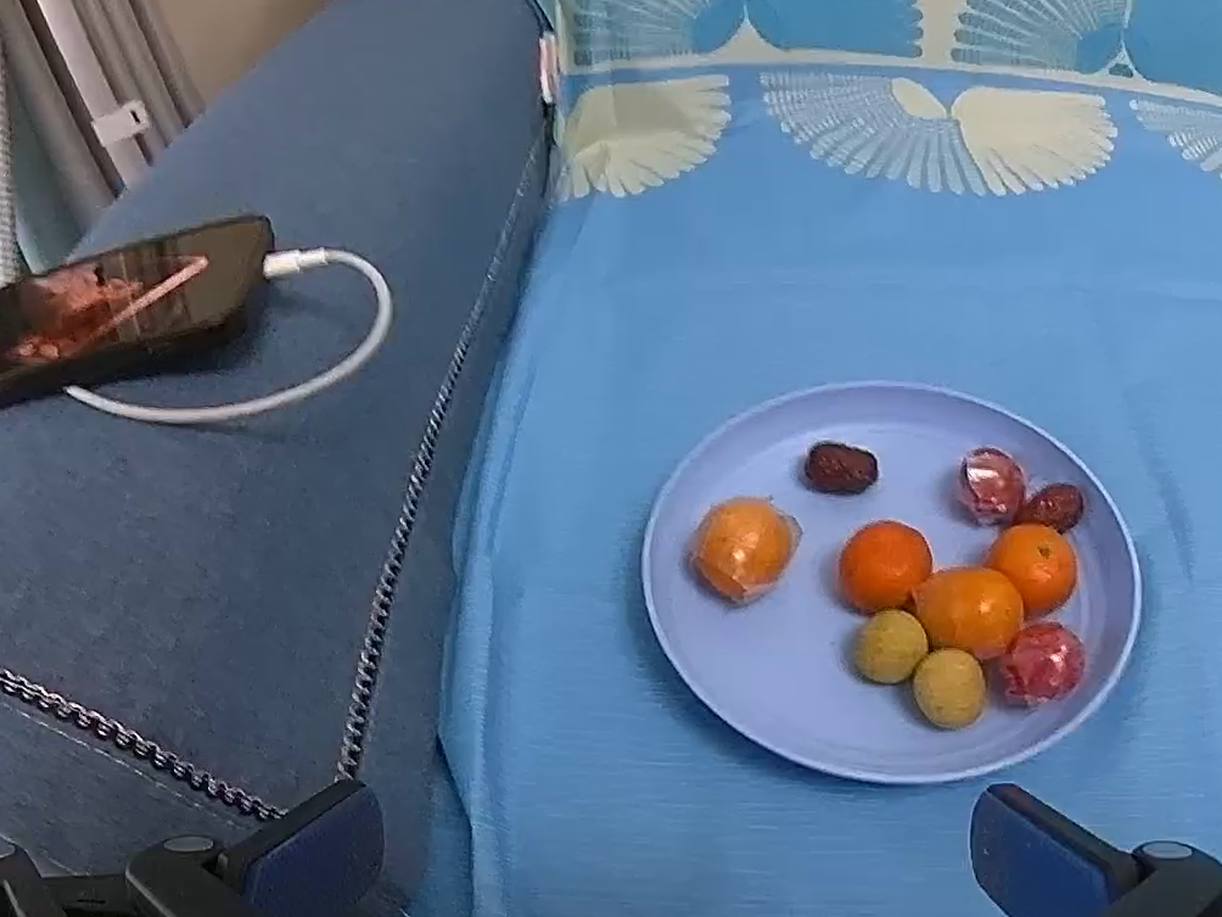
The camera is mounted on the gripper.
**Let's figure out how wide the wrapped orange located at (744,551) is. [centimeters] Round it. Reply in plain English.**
The wrapped orange located at (744,551) has a width of 4 centimeters.

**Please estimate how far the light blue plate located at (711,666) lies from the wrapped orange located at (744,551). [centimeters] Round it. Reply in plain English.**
The wrapped orange located at (744,551) lies at a distance from the light blue plate located at (711,666) of about 5 centimeters.

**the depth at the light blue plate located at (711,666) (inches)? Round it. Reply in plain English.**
The distance between the lens and the light blue plate located at (711,666) is 14 inches.

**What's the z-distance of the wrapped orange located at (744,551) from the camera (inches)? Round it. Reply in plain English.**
The camera sees the wrapped orange located at (744,551) at a depth of 14 inches.

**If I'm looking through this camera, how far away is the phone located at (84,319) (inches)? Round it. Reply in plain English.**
The z-distance from the camera to the phone located at (84,319) is 10 inches.

